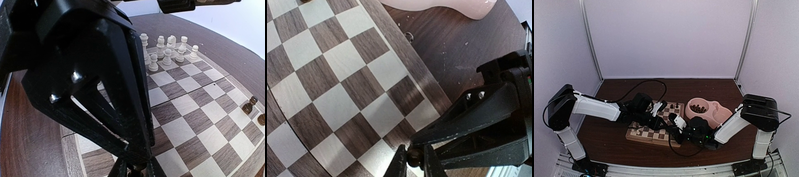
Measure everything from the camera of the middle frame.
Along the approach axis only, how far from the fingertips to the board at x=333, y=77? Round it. around 4 centimetres
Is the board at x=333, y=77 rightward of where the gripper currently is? no
